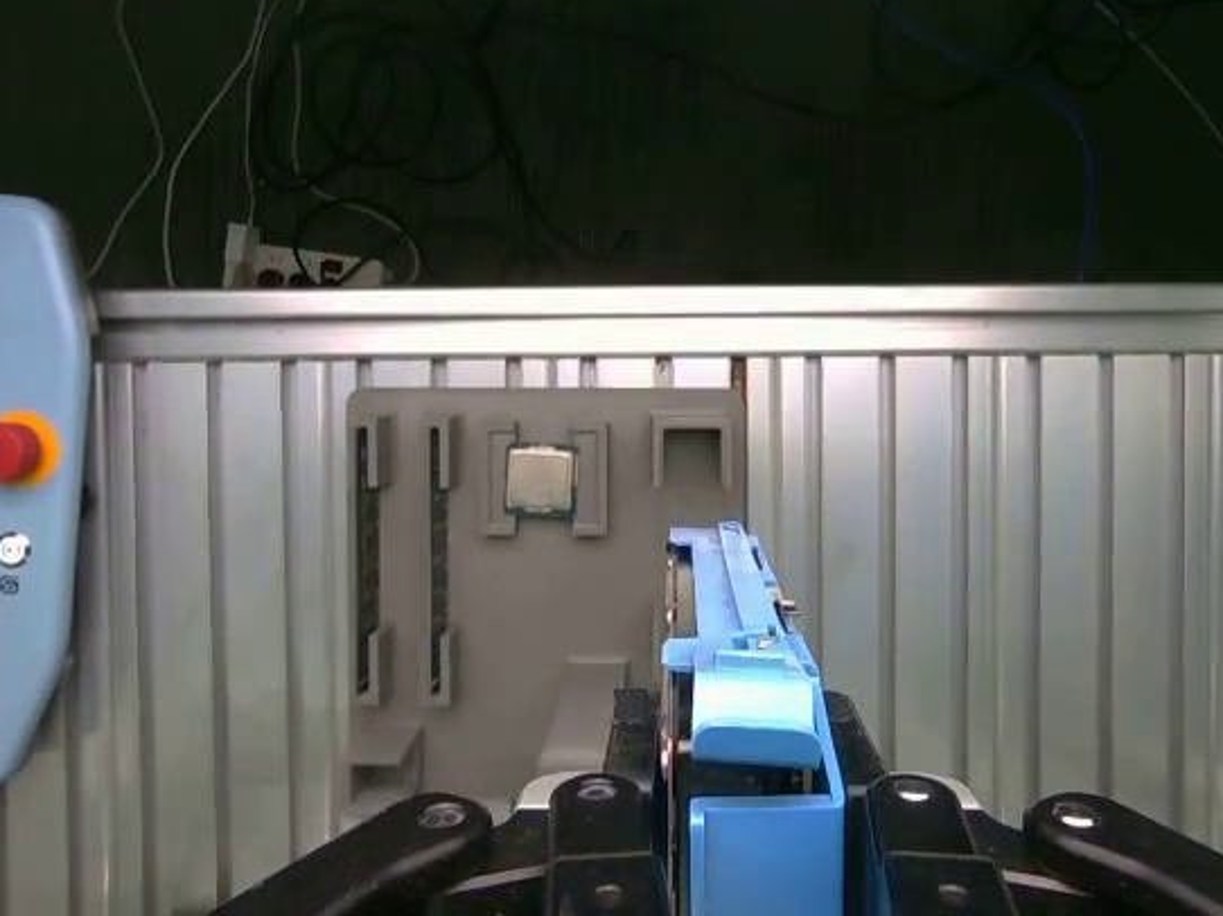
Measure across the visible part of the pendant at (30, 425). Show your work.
Physical size ≈ 27.2 cm
Edge pixels: (30, 199), (30, 745)
Apparent size = 745 - 199 = 546 px
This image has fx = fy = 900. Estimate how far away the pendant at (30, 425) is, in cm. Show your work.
Distance from the camera = focal length · physical size / apparent size = 900 · 27.2 / 546 = 44.8 cm
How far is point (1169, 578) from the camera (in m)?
0.482
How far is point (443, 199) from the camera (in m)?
1.302
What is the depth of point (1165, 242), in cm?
133.1
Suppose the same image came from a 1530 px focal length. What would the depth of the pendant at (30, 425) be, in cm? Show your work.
Distance from the camera = focal length · physical size / apparent size = 1530 · 27.2 / 546 = 76.2 cm
